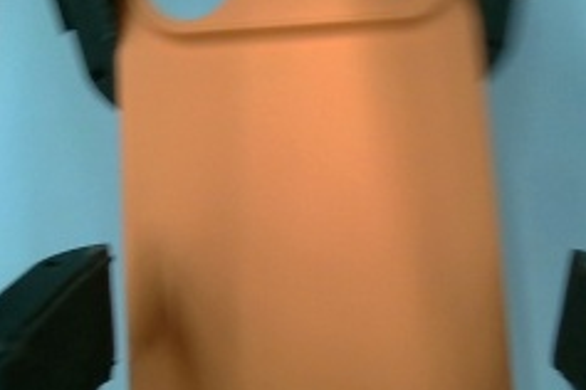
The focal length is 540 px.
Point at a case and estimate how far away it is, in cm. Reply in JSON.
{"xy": [307, 243], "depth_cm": 9.9}
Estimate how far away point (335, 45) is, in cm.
11.9
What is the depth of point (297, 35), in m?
0.12
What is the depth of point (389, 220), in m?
0.11
